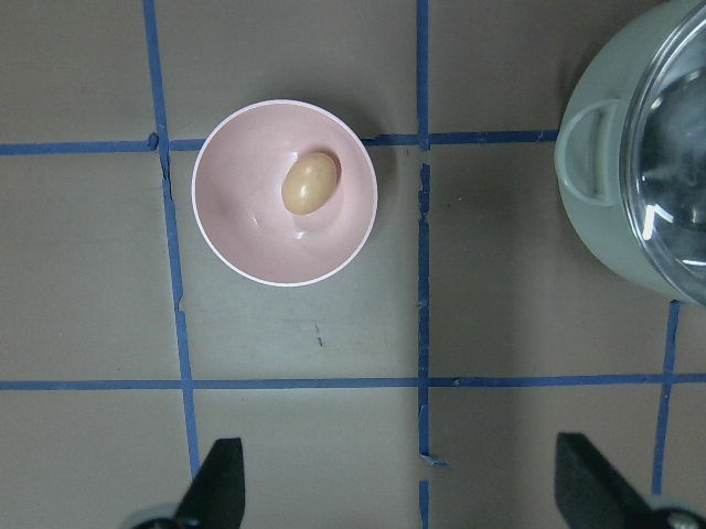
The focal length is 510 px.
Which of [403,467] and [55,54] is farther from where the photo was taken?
[403,467]

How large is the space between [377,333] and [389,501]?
0.189m

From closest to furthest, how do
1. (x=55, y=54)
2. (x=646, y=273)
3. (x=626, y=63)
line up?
1. (x=626, y=63)
2. (x=646, y=273)
3. (x=55, y=54)

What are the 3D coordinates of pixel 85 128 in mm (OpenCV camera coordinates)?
(-248, -123, 464)

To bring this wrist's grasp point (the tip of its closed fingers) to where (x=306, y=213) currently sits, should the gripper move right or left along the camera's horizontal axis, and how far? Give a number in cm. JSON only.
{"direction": "left", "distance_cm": 5.8}

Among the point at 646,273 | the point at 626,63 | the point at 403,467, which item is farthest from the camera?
the point at 403,467

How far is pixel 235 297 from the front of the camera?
19.52 inches

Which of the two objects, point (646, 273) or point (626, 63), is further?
point (646, 273)

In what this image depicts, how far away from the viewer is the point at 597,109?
0.352 metres

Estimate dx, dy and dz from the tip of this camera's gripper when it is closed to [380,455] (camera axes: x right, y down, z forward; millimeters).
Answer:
(11, 141, 368)

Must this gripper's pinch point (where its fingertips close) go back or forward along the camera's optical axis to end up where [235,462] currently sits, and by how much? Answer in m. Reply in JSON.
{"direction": "back", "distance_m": 0.024}

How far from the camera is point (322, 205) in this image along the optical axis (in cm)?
46.0

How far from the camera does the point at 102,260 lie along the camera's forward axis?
0.491m

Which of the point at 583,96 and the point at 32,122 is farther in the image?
the point at 32,122

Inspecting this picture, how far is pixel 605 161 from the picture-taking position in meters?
0.353

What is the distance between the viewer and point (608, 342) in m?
0.495

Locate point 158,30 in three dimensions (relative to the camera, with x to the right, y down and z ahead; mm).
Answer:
(-174, -204, 445)

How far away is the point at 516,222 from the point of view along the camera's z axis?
0.472 meters

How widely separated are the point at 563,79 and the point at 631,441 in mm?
363

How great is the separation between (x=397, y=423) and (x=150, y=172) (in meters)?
0.343

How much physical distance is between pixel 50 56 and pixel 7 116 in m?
0.069

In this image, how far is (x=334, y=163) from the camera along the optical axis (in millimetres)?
451

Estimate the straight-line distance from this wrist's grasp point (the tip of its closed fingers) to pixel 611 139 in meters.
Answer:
0.282

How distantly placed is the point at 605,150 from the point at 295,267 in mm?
257

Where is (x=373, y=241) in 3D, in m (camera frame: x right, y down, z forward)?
(0.015, -0.020, 0.481)

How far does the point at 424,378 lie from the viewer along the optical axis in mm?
508
